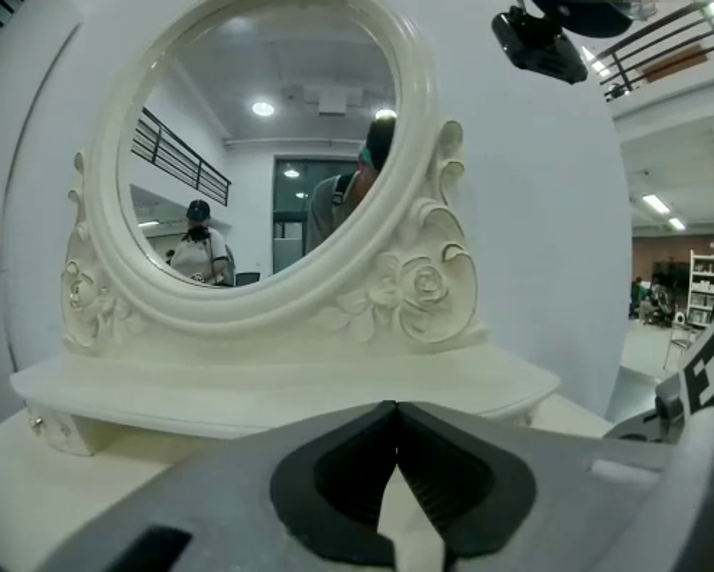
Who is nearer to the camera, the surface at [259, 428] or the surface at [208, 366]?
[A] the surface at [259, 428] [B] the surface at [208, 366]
A

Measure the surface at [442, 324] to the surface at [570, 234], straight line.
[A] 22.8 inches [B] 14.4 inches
B

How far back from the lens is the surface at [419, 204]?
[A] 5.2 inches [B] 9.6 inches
B

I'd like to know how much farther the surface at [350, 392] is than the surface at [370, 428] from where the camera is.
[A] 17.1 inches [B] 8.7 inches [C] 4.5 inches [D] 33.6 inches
C

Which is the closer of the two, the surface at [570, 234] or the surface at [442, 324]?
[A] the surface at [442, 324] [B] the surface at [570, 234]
A

